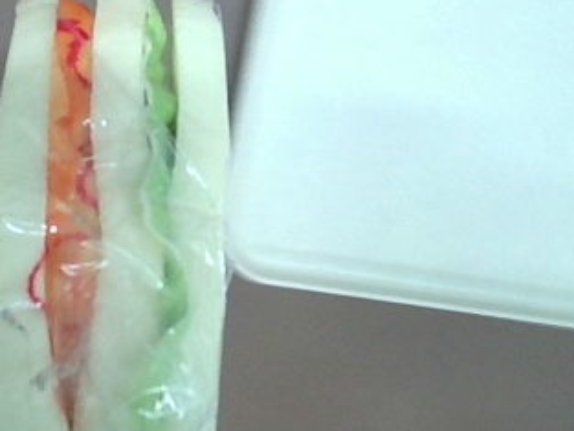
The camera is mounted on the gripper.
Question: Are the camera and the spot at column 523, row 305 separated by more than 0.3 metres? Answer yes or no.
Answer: yes

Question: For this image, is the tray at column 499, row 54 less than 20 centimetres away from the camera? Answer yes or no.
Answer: no

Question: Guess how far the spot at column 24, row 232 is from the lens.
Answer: Looks like 10.6 centimetres.

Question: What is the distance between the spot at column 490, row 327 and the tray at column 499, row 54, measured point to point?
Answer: Approximately 15.9 centimetres.

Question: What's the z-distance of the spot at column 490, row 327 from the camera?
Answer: It's 43.9 centimetres away.

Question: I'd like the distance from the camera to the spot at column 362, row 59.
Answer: 37.8 centimetres.

